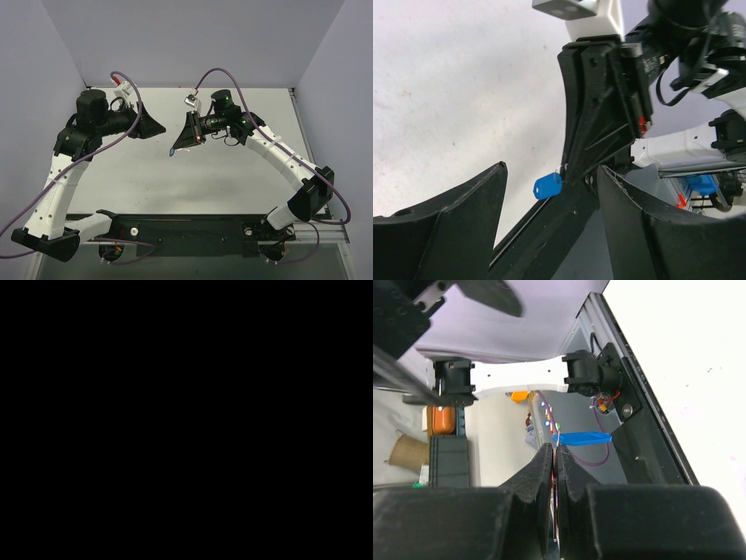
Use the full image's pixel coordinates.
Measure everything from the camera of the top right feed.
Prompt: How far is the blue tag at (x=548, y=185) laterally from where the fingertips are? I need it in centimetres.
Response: 0.5 centimetres left

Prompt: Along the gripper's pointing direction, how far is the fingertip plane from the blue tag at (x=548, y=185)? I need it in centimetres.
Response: 2.9 centimetres

